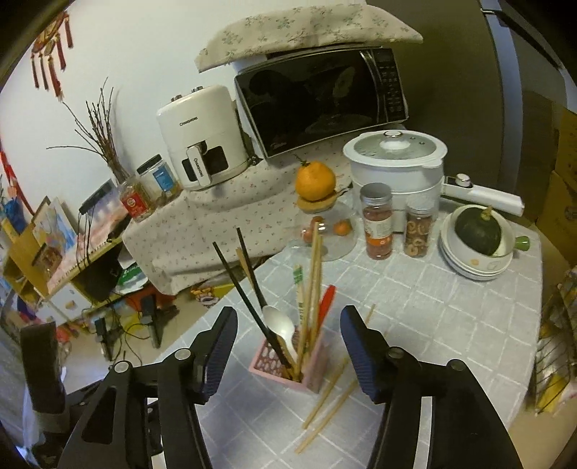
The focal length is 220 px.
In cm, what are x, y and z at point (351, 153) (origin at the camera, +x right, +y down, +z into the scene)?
(12.8, -20.7, 41.6)

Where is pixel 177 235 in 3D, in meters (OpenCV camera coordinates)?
(-0.364, -0.059, 0.657)

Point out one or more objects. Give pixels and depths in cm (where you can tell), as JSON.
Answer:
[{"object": "white electric pot", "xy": [396, 162], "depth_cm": 34.1}, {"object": "white spoon", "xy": [279, 326], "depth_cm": 26.8}, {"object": "pink perforated utensil holder", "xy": [292, 364], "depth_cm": 27.7}, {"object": "glass jar", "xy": [324, 231]}]

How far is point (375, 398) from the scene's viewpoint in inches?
2.52

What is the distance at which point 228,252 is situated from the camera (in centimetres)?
70.1

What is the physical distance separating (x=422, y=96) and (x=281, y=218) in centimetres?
68.4

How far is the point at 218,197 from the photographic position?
614 millimetres

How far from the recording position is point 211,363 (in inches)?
3.09

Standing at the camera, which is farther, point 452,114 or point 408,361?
point 452,114

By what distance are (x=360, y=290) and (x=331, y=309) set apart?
0.064 metres

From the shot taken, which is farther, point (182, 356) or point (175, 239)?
point (175, 239)

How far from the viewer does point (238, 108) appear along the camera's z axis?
0.524 meters

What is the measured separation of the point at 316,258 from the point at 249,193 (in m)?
0.476

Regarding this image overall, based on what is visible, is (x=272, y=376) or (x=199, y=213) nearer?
(x=272, y=376)

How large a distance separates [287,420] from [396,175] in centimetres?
44.6

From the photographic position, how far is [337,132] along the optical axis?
0.523 meters

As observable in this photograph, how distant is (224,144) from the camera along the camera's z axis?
0.548m

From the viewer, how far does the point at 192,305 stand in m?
0.867
